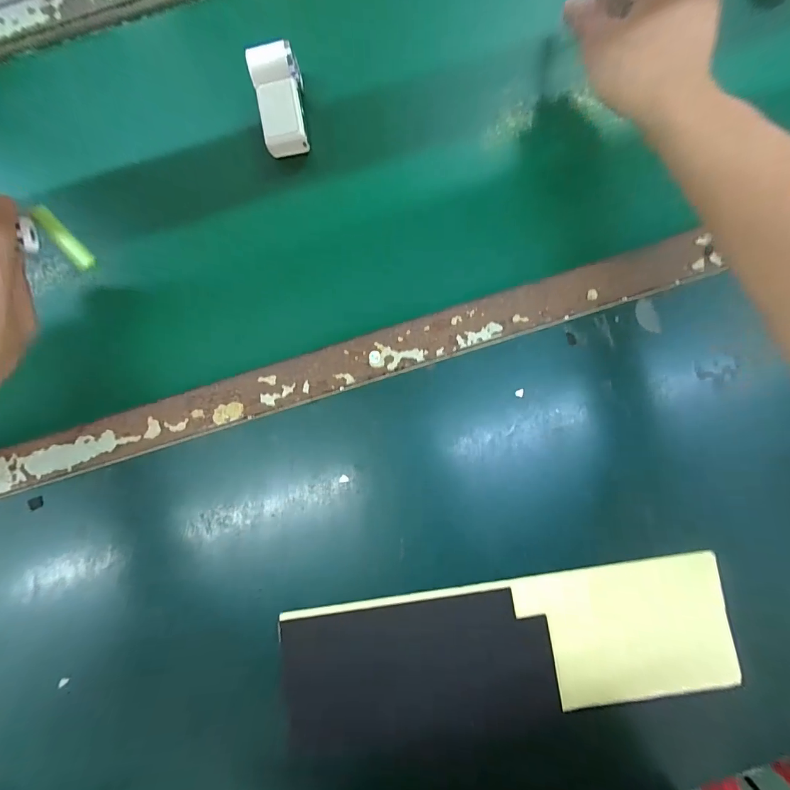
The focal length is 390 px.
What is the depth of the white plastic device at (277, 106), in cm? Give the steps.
Endpoints: (268, 43), (295, 156)
Physical size ≈ 11.0 cm
Size in the image = √((295 − 268)² + (156 − 43)²) = 116 px
Distance = focal length × physical size / size in the image = 390 × 11.0 / 116 = 37.0 cm
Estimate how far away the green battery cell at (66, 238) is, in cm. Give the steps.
Endpoints: (31, 207), (91, 268)
Physical size ≈ 7.0 cm
Size in the image = √((91 − 31)² + (268 − 207)²) = 86 px
Distance = focal length × physical size / size in the image = 390 × 7.0 / 86 = 31.7 cm
